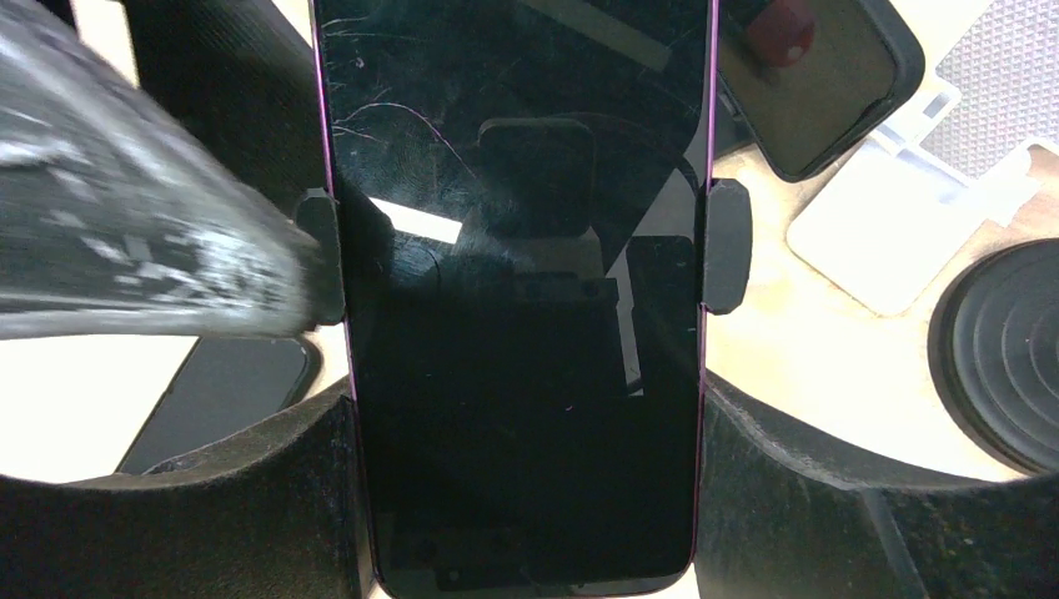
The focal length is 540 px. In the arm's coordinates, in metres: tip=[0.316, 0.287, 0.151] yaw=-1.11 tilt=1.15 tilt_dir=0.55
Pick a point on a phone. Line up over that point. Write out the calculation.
Phone: pixel (520, 109)
Going straight down, the gripper lands at: (533, 363)
Offset right in the image ≈ 0.011 m, ignoring height (the point only appears left of the landing spot because of the viewpoint)
Offset up in the image ≈ 0.035 m
Image right, in the arm's axes = (cos(yaw), sin(yaw)) = (cos(-1.11), sin(-1.11)) = (0.445, -0.896)
Image up, in the arm's axes = (-sin(yaw), cos(yaw)) = (0.896, 0.445)
Move = offset right × image right + offset up × image up = 0.011 × (0.445, -0.896) + 0.035 × (0.896, 0.445) = (0.036, 0.006) m
New position = tip + move = (0.316, 0.287) + (0.036, 0.006) = (0.352, 0.293) m
Distance to move = √(0.036² + 0.006²) = 0.036 m
Lined up before the move (within 0.02 m)? 0.036 ≥ 0.02, so no
